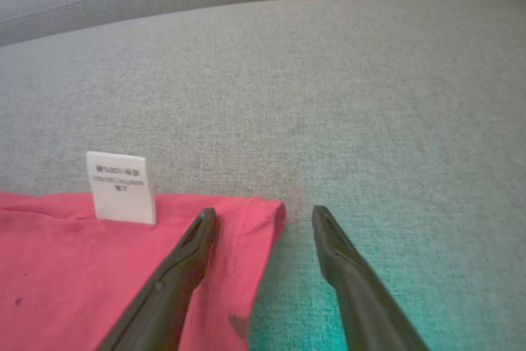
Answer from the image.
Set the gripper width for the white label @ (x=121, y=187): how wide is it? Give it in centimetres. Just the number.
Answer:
2.6
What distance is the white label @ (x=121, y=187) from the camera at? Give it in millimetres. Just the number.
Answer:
100
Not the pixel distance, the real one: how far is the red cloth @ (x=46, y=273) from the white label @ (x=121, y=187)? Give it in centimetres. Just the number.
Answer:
5.4
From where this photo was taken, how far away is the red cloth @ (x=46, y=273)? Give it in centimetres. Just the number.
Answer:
10.4
